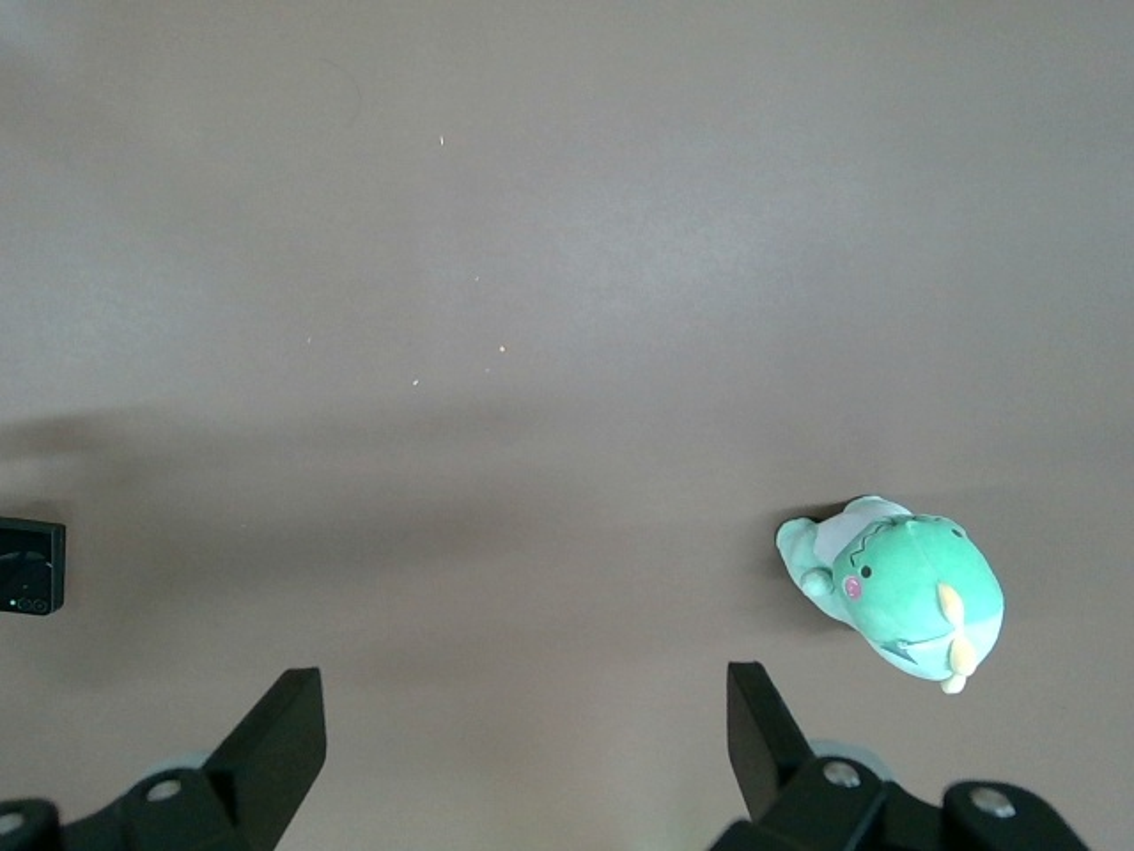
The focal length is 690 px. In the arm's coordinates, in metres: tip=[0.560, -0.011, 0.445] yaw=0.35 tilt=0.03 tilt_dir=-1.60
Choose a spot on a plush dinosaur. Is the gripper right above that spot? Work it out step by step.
Plush dinosaur: pixel (892, 571)
Going straight down, the gripper lands at: (558, 426)
Error right in the image ≈ 0.220 m
Error up in the image ≈ -0.077 m
Image right, in the arm's axes = (cos(yaw), sin(yaw)) = (cos(0.35), sin(0.35)) = (0.939, 0.343)
Image up, in the arm's axes = (-sin(yaw), cos(yaw)) = (-0.343, 0.939)
Move = error right · image right + error up · image up = 0.220 · (0.939, 0.343) + (-0.077) · (-0.343, 0.939) = (0.233, 0.003) m
Goal = tip + move = (0.560, -0.011) + (0.233, 0.003) = (0.793, -0.008) m
Length of the move = √(0.233² + 0.003²) = 0.233 m
Lined up (within 0.02 m)? 0.233 ≥ 0.02, so no
